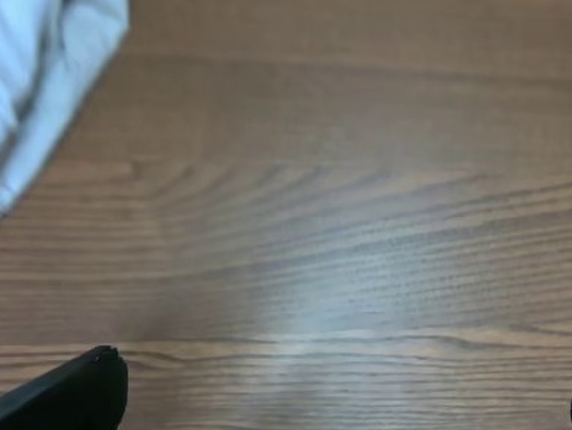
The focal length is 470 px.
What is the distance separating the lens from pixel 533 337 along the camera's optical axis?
1.077 ft

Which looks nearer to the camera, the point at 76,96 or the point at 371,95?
the point at 76,96

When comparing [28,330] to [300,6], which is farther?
[300,6]

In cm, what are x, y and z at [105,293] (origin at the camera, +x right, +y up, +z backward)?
(-11.5, -5.1, -32.5)

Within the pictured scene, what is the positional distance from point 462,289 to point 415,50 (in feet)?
0.664

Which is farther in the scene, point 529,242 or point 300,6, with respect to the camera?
point 300,6

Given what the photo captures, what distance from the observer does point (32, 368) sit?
312 millimetres

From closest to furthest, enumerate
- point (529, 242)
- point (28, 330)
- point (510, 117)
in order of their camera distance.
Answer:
point (28, 330) → point (529, 242) → point (510, 117)

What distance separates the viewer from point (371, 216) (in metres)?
0.347

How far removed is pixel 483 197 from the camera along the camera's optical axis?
355 millimetres

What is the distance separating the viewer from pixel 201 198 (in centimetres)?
34.5

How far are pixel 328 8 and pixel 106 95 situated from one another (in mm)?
188

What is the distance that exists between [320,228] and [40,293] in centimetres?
18.6

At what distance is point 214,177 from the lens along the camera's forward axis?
0.350 meters

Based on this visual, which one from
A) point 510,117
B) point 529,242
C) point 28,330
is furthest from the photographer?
point 510,117

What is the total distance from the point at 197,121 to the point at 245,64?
61 millimetres

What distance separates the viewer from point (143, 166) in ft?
1.145

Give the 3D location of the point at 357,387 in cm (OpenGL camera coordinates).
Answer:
(4.8, -11.5, -31.5)

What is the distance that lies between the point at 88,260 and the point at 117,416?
249 mm

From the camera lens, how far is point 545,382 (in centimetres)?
32.0

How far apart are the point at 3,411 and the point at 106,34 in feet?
1.136

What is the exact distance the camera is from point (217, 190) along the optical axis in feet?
1.138

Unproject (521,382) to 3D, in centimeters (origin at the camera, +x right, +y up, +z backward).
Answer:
(16.9, -12.0, -32.0)
